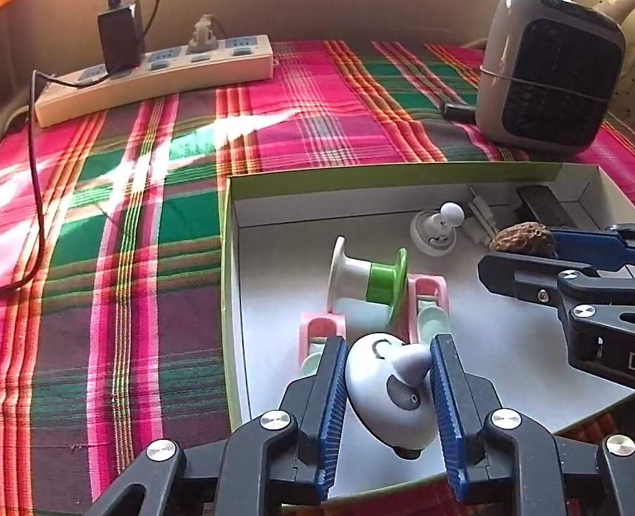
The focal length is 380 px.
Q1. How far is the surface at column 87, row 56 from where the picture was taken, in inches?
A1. 16.1 in.

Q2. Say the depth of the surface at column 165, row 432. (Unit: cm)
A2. 13.6 cm.

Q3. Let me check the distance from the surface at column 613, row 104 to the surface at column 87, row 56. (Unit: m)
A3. 0.901 m.

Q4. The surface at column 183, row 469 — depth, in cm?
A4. 7.1 cm.

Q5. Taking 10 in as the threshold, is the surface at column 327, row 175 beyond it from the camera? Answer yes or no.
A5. No.

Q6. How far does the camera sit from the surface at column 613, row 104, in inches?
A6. 20.7 in.

